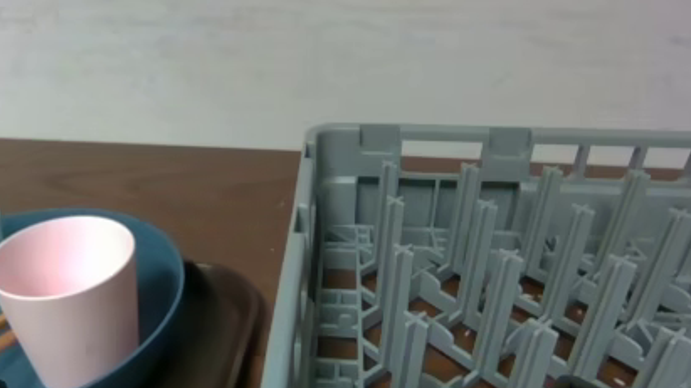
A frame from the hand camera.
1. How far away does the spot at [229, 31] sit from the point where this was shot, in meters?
0.556
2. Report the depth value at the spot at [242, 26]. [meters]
0.553
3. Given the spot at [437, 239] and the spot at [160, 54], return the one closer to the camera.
spot at [437, 239]
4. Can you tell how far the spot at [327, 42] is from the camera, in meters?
0.559
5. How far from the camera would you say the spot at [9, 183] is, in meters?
0.513
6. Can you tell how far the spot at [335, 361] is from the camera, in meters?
0.311
